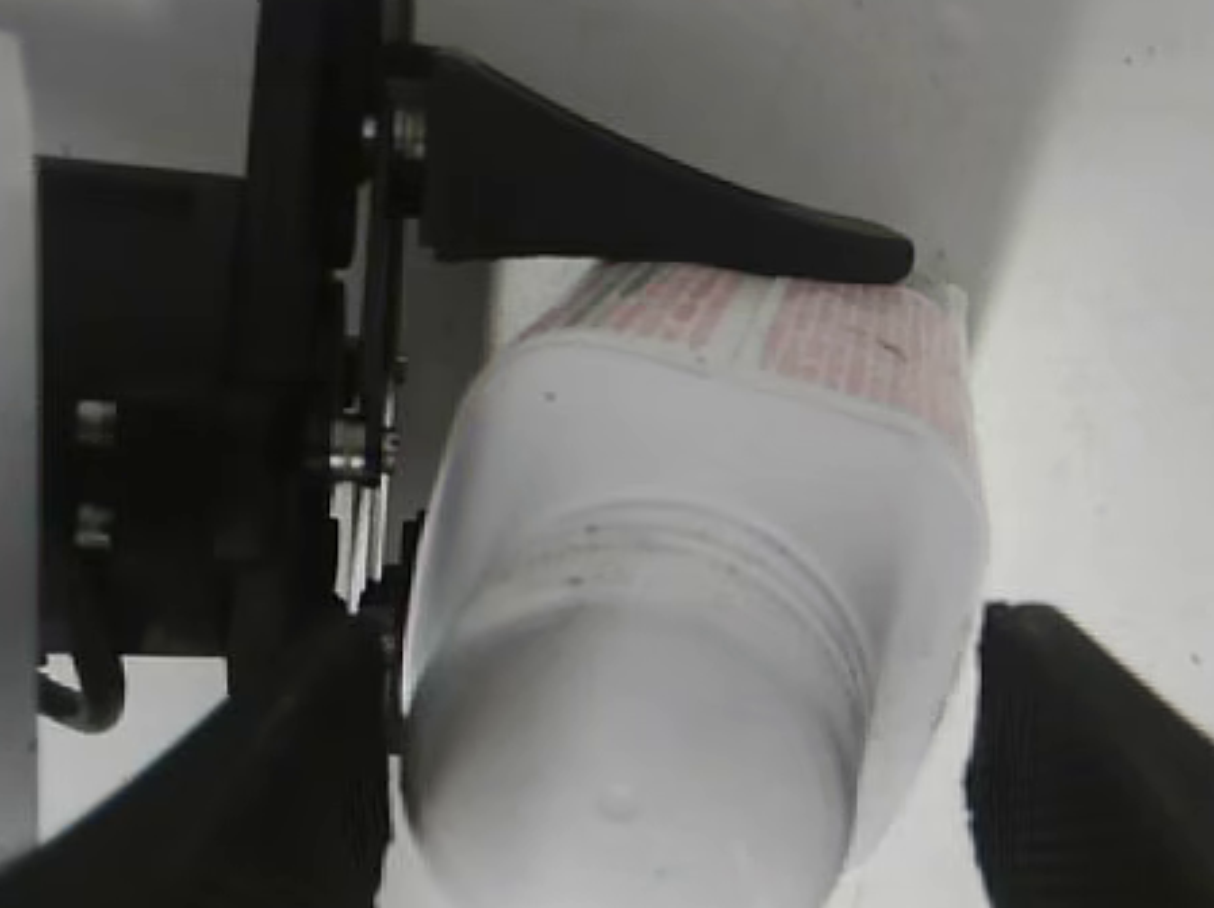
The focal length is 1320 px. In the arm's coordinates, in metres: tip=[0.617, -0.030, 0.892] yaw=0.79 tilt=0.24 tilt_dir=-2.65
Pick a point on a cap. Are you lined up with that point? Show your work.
Cap: at (628, 820)
Where the gripper would land: (683, 707)
Error right in the picture ≈ -0.002 m
Error up in the picture ≈ -0.002 m
Picture right, in the arm's axes = (cos(yaw), sin(yaw)) = (cos(0.79), sin(0.79)) = (0.704, 0.710)
Picture up, in the arm's axes = (-sin(yaw), cos(yaw)) = (-0.710, 0.704)
Move = error right · picture right + error up · picture up = -0.002 · (0.704, 0.710) + (-0.002) · (-0.710, 0.704) = (0.000, -0.003) m
Goal = tip + move = (0.617, -0.030) + (0.000, -0.003) = (0.617, -0.033) m
Distance to move = √(0.000² + (-0.003)²) = 0.003 m
Lined up (within 0.02 m)? 0.003 < 0.02, so yes
